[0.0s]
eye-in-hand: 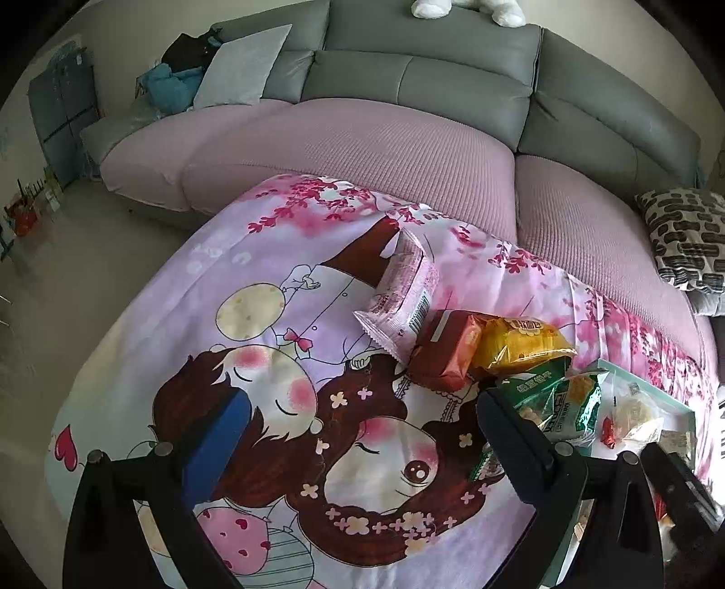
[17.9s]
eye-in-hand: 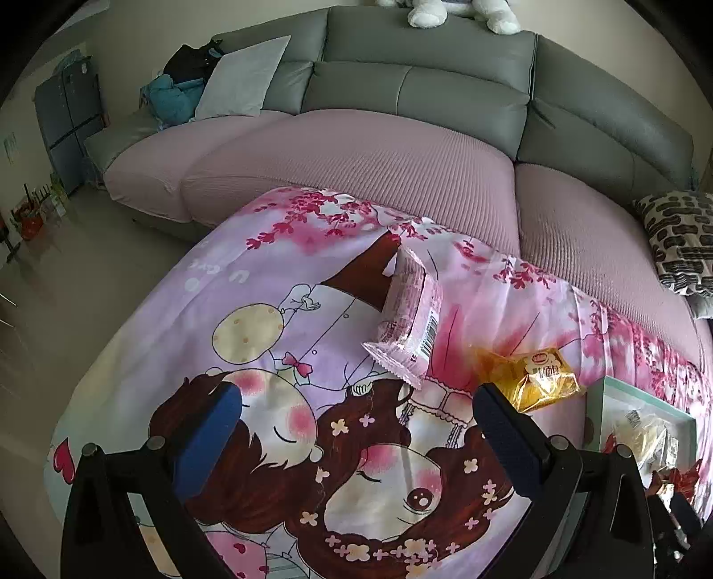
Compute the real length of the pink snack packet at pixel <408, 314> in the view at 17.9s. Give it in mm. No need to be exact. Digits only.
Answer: 85
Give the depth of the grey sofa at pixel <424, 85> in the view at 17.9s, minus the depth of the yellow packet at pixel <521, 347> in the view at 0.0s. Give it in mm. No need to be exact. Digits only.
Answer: 424
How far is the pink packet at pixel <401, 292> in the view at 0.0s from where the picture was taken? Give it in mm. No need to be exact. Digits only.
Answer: 213
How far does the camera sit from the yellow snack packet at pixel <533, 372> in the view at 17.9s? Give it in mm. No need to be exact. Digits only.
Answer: 170
